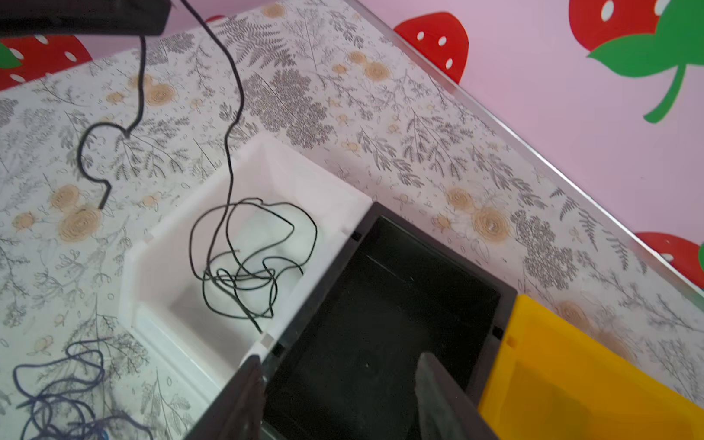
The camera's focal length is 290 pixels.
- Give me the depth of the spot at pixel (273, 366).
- About 0.177 m
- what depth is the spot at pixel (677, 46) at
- About 0.263 m
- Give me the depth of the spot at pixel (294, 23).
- About 0.464 m
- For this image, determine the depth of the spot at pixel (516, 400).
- About 0.253 m
